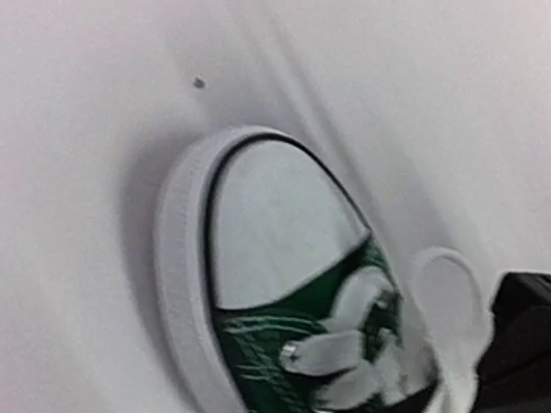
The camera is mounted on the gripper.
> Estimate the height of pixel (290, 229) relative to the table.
roughly 1.7 in
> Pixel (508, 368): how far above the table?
roughly 3.3 in
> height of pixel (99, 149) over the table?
roughly 0.0 in
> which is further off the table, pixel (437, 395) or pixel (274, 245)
pixel (437, 395)
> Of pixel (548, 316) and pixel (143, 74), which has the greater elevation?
pixel (548, 316)
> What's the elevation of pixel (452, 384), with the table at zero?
roughly 3.1 in
